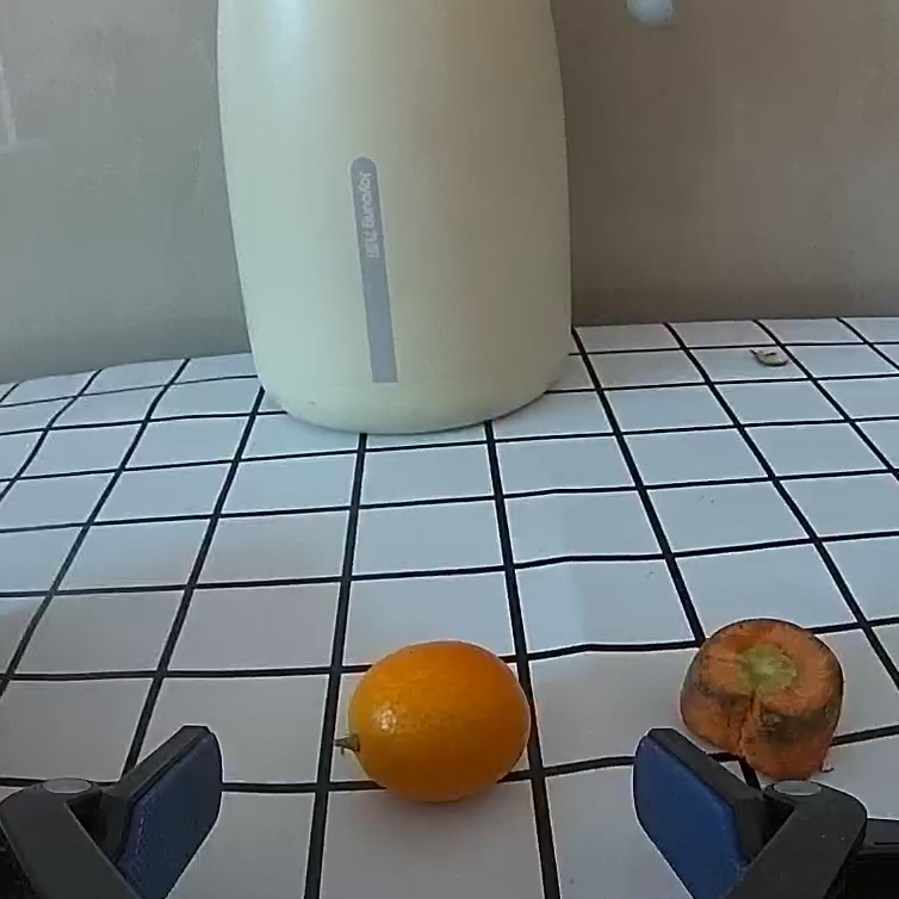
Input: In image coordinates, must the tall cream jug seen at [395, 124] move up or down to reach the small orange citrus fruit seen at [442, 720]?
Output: Down
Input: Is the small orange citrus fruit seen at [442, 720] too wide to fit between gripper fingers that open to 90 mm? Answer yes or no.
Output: No
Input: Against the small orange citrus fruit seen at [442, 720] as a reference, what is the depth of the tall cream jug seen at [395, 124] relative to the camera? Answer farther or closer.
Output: Farther
